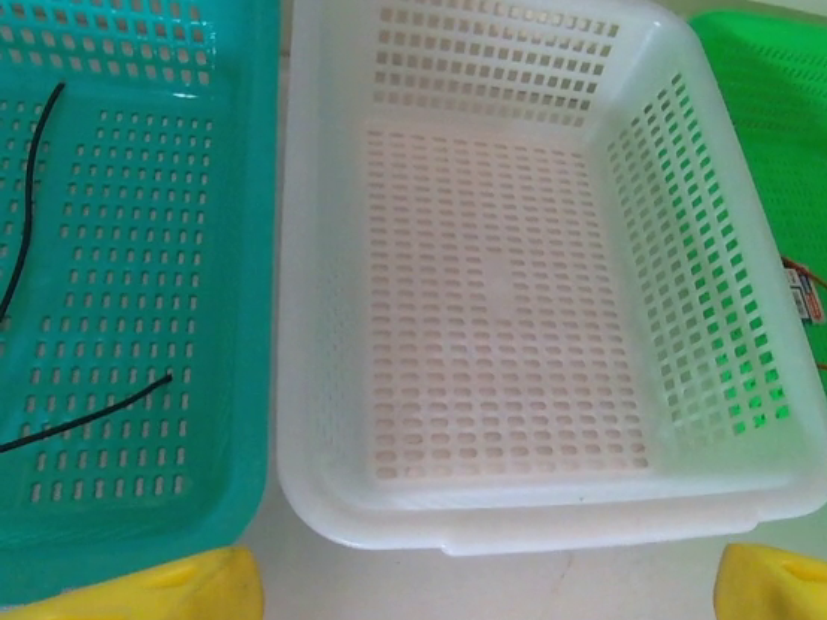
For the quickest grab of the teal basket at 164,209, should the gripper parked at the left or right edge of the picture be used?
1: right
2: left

2

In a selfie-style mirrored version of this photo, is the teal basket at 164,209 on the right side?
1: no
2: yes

2

